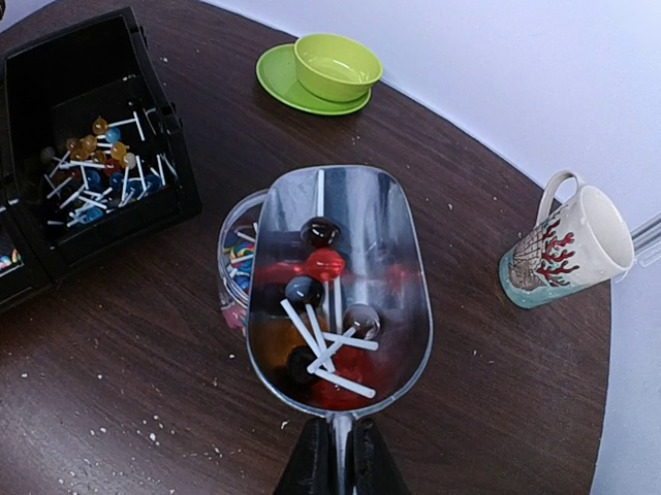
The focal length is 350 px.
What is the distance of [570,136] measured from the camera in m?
0.418

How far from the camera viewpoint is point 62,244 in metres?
0.175

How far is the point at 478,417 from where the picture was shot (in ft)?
0.952

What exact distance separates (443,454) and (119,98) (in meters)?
0.431

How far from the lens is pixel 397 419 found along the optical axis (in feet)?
0.887

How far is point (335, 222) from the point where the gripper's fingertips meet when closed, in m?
0.079

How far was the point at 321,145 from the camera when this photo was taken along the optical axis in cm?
38.4

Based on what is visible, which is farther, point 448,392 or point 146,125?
point 448,392

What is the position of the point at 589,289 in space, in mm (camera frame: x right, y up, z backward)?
(377, -66, -425)

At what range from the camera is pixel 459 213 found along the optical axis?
400mm

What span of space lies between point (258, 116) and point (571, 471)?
561 millimetres

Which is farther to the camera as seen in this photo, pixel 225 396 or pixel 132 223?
pixel 225 396

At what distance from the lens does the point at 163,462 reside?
7.95 inches

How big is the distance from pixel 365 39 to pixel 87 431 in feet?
1.861

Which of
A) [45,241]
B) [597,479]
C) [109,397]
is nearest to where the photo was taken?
[45,241]

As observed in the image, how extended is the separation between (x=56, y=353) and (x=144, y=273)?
10.4 cm

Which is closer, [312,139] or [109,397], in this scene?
[109,397]

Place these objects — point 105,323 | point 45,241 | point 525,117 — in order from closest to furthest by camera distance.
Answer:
point 45,241 → point 105,323 → point 525,117

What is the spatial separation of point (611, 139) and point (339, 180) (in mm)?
481

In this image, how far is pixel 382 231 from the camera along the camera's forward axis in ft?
0.438

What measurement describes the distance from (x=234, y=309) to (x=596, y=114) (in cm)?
50.8

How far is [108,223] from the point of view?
0.191 meters

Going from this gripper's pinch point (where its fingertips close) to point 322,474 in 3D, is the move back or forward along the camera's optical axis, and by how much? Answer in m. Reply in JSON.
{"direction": "back", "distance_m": 0.025}

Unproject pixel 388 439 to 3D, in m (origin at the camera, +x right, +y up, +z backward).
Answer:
(0.044, -0.163, -0.259)

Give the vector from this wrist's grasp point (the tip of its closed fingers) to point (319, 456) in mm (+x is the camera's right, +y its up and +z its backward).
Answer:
(-5, 5, 21)

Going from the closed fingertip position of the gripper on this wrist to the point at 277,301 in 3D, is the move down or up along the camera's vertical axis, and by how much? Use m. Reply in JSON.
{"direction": "up", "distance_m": 0.036}

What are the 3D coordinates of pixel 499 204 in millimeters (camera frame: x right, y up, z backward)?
(219, 54, -434)
